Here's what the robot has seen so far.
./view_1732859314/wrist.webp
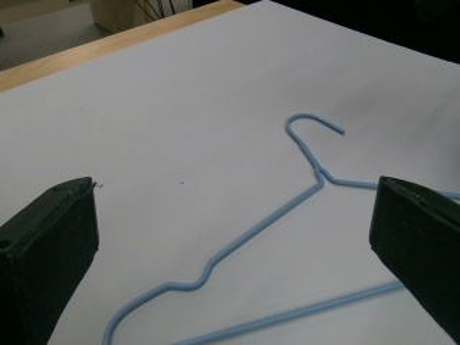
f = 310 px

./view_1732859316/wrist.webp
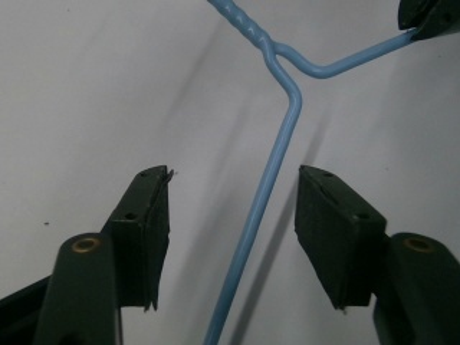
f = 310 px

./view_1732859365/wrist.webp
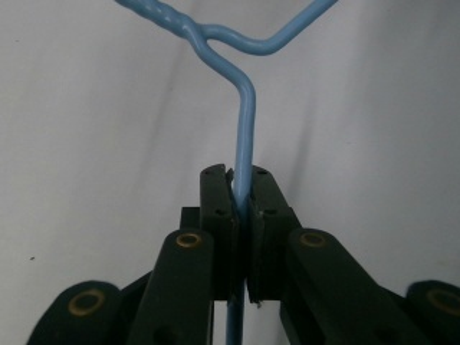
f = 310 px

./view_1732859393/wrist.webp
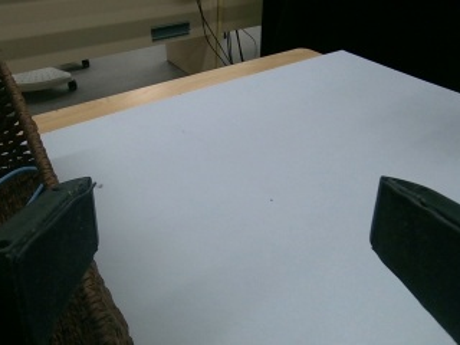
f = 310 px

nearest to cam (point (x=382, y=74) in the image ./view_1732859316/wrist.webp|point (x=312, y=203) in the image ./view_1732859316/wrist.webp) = point (x=312, y=203) in the image ./view_1732859316/wrist.webp
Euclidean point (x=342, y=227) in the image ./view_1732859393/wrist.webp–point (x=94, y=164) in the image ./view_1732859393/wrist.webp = 27.6 cm
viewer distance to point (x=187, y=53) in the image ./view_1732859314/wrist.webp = 44.4 cm
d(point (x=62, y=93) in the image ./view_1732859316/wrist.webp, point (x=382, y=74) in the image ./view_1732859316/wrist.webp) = 17.0 cm
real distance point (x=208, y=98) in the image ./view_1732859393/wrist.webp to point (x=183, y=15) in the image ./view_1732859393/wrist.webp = 115.3 cm
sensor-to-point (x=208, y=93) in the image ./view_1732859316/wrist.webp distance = 16.0 cm
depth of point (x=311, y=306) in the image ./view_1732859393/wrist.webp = 24.2 cm
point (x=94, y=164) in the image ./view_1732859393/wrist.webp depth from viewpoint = 35.1 cm
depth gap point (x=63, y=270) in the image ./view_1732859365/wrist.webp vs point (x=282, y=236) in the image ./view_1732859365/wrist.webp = 6.6 cm
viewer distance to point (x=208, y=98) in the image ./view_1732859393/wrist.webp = 49.0 cm
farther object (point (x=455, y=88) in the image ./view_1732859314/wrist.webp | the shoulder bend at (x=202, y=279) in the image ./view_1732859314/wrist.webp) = point (x=455, y=88) in the image ./view_1732859314/wrist.webp
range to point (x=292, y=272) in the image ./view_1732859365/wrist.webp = 6.9 cm
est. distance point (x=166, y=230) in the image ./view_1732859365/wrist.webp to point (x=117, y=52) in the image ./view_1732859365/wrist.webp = 10.3 cm
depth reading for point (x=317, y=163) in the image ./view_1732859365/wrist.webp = 13.1 cm
